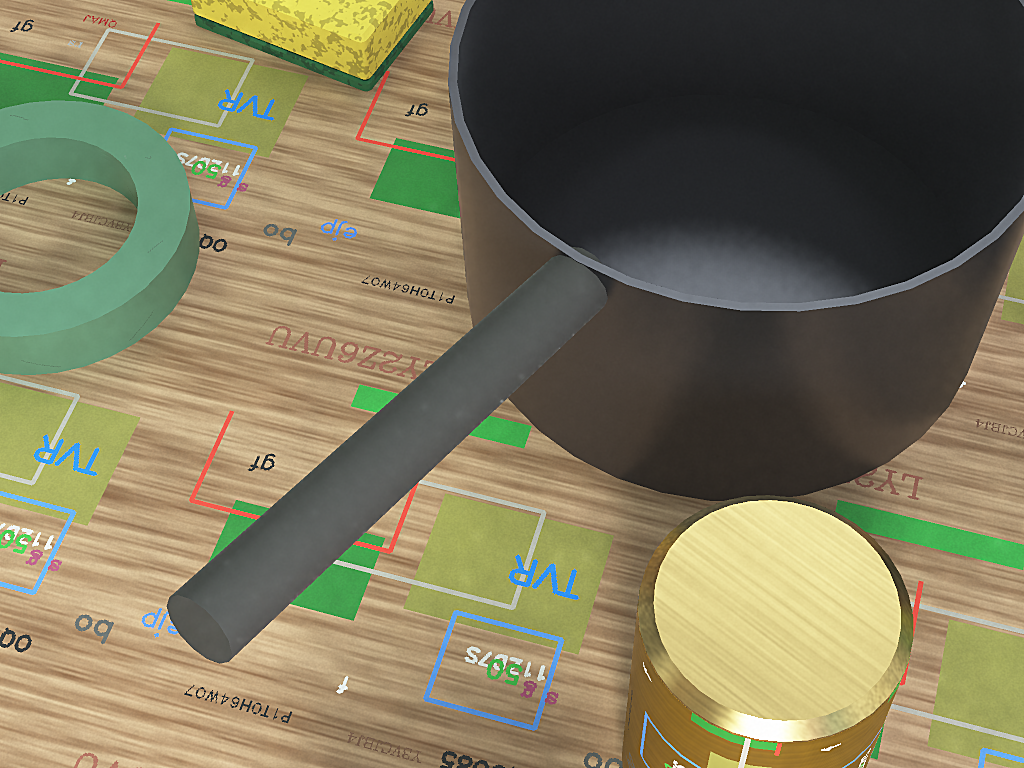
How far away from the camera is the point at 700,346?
0.545m

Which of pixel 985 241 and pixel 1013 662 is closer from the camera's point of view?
pixel 985 241

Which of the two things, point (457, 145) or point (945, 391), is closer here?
point (457, 145)

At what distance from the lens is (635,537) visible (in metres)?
0.614

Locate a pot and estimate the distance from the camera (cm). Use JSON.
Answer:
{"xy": [699, 204], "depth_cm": 69.3}

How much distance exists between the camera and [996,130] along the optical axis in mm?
634

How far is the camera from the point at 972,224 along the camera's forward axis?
0.668 metres

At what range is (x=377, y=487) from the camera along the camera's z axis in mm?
474

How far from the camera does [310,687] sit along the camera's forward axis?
583 mm

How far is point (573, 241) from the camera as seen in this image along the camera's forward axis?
26.90 inches

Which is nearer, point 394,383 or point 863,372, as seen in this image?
point 863,372

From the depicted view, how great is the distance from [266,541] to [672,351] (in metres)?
0.157

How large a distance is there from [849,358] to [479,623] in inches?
5.98

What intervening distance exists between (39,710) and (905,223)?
14.39 inches

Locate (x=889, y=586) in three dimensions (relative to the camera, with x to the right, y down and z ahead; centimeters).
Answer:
(10.2, 5.5, 47.9)

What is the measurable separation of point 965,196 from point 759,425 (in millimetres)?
154

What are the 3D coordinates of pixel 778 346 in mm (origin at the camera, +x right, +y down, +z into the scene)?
(81, -11, 541)

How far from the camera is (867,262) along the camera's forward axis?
676 mm
